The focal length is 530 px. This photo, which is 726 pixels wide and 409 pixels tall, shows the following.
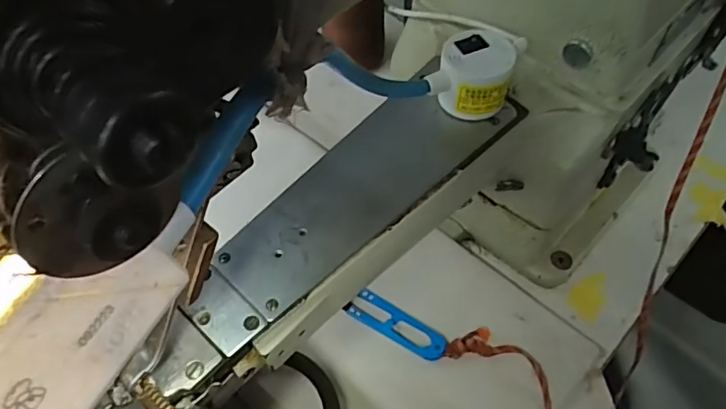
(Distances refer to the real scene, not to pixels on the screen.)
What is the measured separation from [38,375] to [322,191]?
0.559 feet

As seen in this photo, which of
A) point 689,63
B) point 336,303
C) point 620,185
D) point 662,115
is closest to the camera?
point 336,303

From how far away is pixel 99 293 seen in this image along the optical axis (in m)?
0.103

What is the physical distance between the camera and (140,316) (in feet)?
0.357

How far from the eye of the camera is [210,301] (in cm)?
22.6

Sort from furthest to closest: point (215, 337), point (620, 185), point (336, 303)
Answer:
point (620, 185), point (336, 303), point (215, 337)

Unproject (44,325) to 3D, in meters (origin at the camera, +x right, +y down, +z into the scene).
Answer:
(-0.057, 0.022, 0.095)

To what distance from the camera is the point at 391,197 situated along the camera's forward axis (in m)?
0.252

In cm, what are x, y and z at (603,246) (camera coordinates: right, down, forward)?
(18.0, 3.1, 39.5)

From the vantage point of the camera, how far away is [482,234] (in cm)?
39.5

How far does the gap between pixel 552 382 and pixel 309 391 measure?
0.152m

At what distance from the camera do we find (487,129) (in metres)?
0.272

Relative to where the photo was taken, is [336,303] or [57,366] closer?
[57,366]

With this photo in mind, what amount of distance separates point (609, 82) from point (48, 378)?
10.59 inches

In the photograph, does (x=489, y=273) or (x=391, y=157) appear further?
(x=489, y=273)

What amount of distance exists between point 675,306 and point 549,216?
0.335 m

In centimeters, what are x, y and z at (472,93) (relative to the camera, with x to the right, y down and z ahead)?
(5.4, -5.5, 26.1)

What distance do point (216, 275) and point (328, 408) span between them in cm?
12.9

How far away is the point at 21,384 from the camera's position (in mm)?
92

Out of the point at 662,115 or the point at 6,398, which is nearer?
the point at 6,398

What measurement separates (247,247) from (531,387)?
0.201m

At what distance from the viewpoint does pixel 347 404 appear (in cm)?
33.2

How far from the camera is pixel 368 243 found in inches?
9.59
